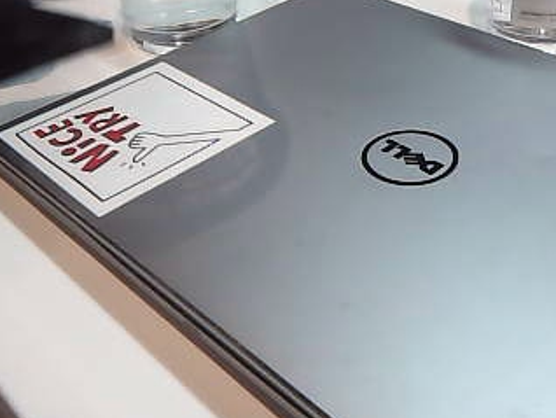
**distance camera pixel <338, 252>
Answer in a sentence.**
The z-distance from the camera to pixel <338, 252> is 28.2 cm.

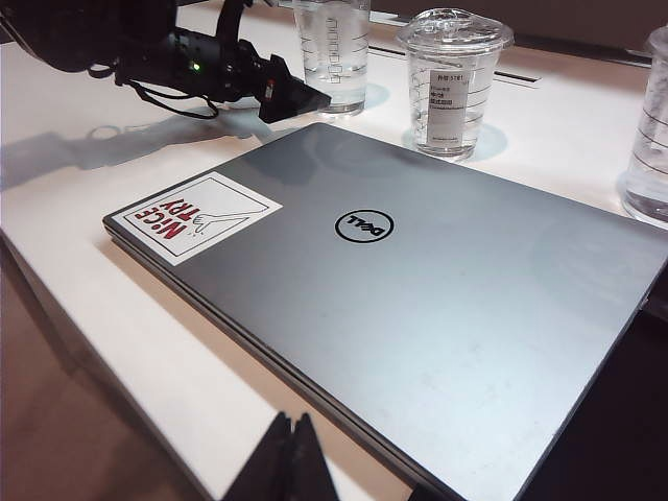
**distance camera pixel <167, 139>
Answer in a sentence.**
The z-distance from the camera to pixel <167, 139> is 50.1 cm.

